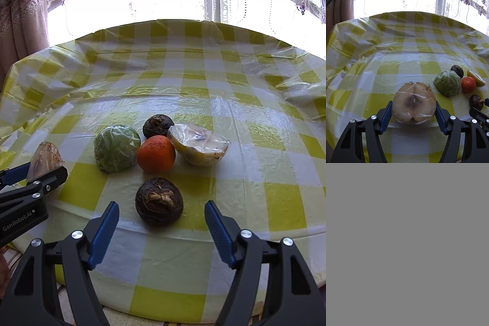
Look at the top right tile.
Which is nearest the camera out of the wrapped pale half fruit at pixel (414, 104) and the surface at (447, 67)?
For the wrapped pale half fruit at pixel (414, 104) versus the surface at (447, 67), closer to the camera is the wrapped pale half fruit at pixel (414, 104).
How far does the surface at (365, 38) lie from the point of view of this shot?
Looking through the camera, the surface at (365, 38) is about 11.1 in away.
Report the depth value at the surface at (365, 98).
The surface at (365, 98) appears at a camera distance of 5.4 in.
Let me check the distance from the wrapped pale half fruit at pixel (414, 104) to the surface at (417, 125).
The actual distance between the wrapped pale half fruit at pixel (414, 104) and the surface at (417, 125) is close to 1.8 in.
How far into the scene is the surface at (457, 74), counting from the camera?
The surface at (457, 74) sits 6.4 in from the camera.
how far is the surface at (457, 74) from the surface at (447, 67) in real life
A straight line from the surface at (447, 67) to the surface at (457, 74) would be 1.9 in long.
